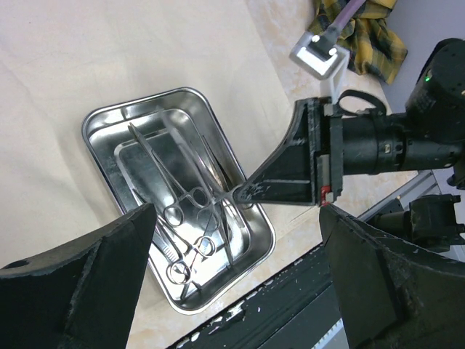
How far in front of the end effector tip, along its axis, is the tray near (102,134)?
16.8 cm.

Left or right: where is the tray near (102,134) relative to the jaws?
Left.

